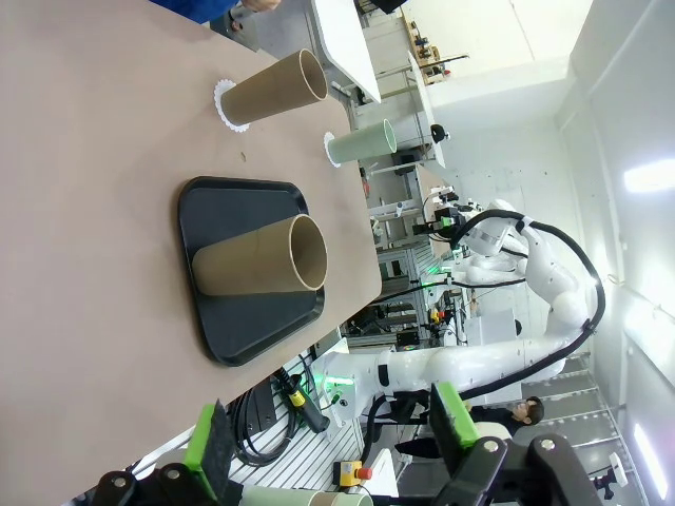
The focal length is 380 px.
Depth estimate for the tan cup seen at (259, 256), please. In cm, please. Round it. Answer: 41
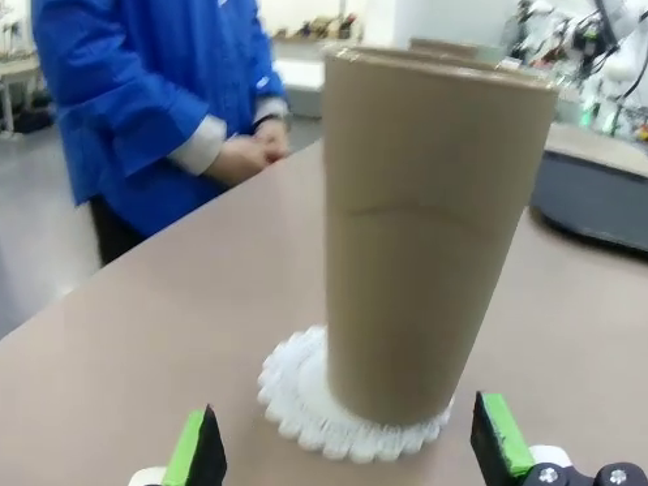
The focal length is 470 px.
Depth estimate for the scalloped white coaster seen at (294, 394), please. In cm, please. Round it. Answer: 22
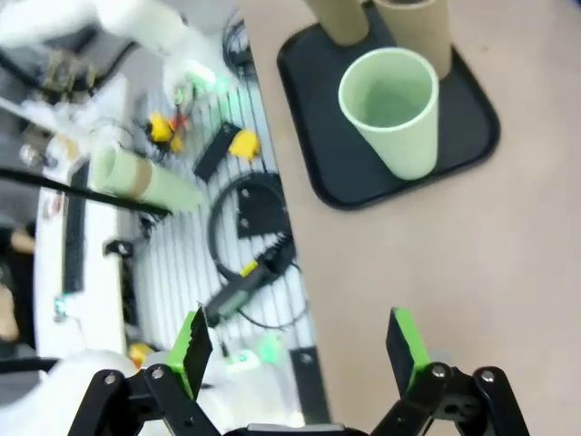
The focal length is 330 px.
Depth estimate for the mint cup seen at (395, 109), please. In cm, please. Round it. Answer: 35
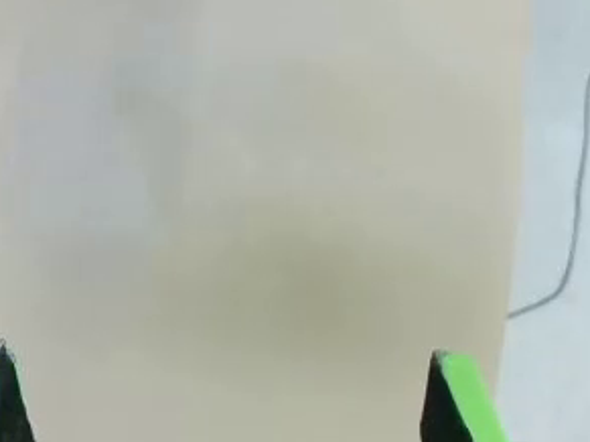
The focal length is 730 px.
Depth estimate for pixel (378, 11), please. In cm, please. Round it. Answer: 34
